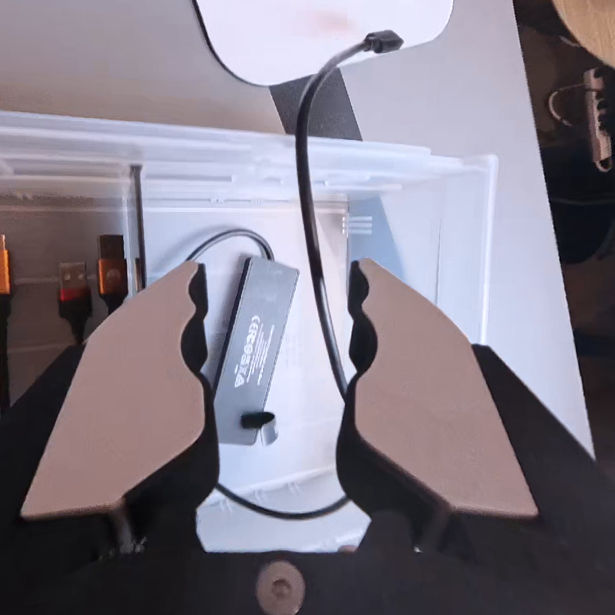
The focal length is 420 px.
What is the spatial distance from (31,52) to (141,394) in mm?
198

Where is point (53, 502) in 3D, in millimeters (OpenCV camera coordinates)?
(-38, 28, 61)

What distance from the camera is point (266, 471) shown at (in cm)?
27.8

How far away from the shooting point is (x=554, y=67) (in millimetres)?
1321

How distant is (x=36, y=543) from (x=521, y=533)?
2.63 inches

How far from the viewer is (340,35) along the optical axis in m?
0.243

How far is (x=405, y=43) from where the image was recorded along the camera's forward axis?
26.3 centimetres

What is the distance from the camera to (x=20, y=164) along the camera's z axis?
137 millimetres

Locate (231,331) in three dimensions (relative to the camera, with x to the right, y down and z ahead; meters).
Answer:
(-0.046, 0.013, 0.242)

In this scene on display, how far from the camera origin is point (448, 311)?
0.208 m

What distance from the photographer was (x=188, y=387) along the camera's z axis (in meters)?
0.081

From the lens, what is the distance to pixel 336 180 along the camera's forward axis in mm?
198

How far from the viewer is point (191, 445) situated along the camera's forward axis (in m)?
0.070

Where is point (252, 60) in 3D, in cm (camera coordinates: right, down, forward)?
(-3.2, -13.6, 22.4)
